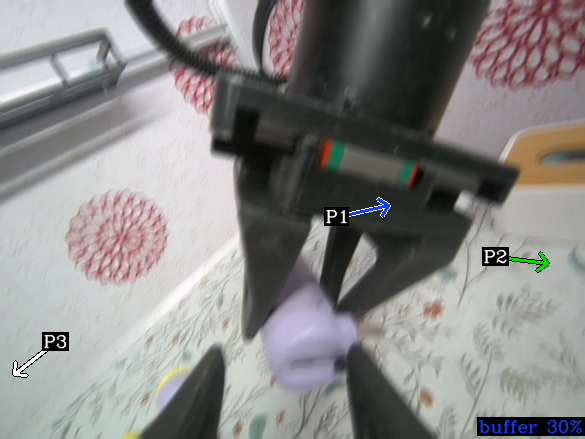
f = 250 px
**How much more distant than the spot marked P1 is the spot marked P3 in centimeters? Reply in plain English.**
Taking the spot marked P1 as the reference, the spot marked P3 is farther away by 32.5 centimetres.

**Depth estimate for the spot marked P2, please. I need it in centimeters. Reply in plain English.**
From where the picture was taken, the spot marked P2 is about 22.8 centimetres away.

